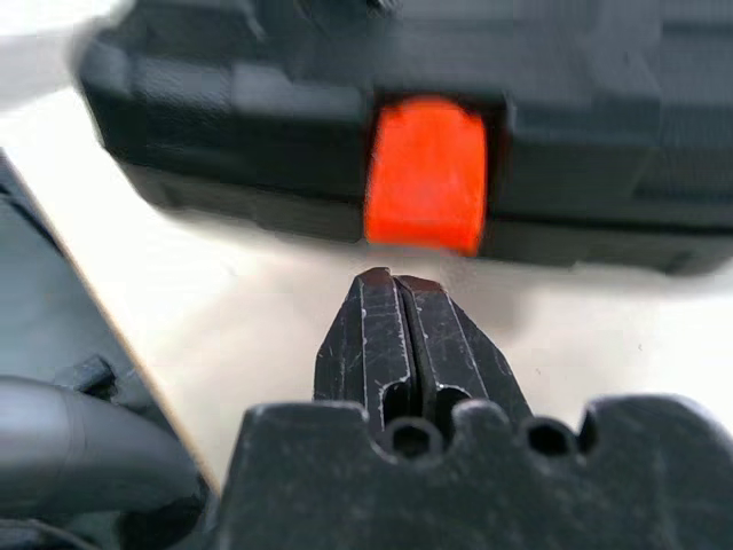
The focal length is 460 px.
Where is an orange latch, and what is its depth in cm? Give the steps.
Position in the image: (426, 172)
Opposite edges: (420, 247), (440, 98)
Size in the image = sqrt((440 - 420)^2 + (247 - 98)^2) = 150 px
True size: about 3.7 cm
Depth = focal length * true size / size in the image = 460 * 3.7 / 150 = 11.3 cm
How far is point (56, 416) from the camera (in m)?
0.35
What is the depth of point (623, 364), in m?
0.14
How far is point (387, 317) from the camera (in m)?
0.07
